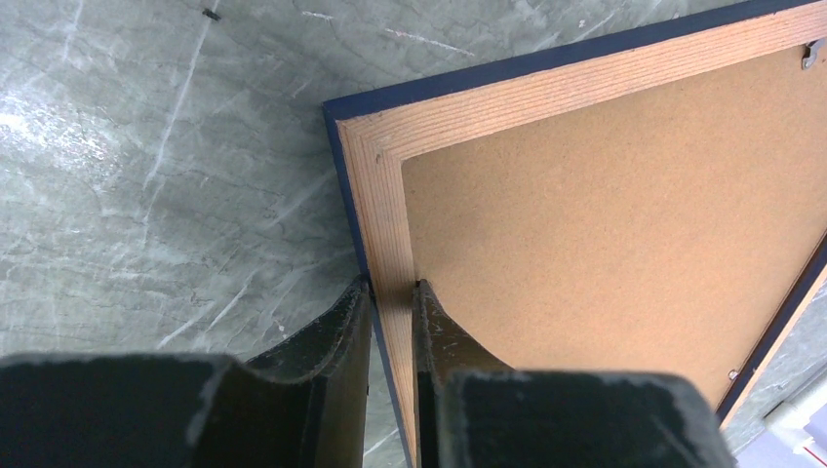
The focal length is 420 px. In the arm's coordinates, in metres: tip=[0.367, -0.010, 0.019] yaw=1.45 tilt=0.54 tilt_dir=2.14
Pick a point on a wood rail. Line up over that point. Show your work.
Wood rail: pixel (392, 292)
Going straight down, the gripper lands at: (395, 285)
Offset right in the picture: about -0.002 m
Offset up in the picture: about 0.000 m
Picture right, in the arm's axes = (cos(yaw), sin(yaw)) = (cos(1.45), sin(1.45)) = (0.121, 0.993)
Picture up, in the arm's axes = (-sin(yaw), cos(yaw)) = (-0.993, 0.121)
Move = offset right * picture right + offset up * picture up = -0.002 * (0.121, 0.993) + 0.000 * (-0.993, 0.121) = (0.000, -0.002) m
New position = tip + move = (0.367, -0.010) + (0.000, -0.002) = (0.367, -0.012) m
Distance to move = sqrt(0.000^2 + (-0.002)^2) = 0.002 m
Lined up before moving (within 0.02 m)? 0.002 < 0.02, so yes
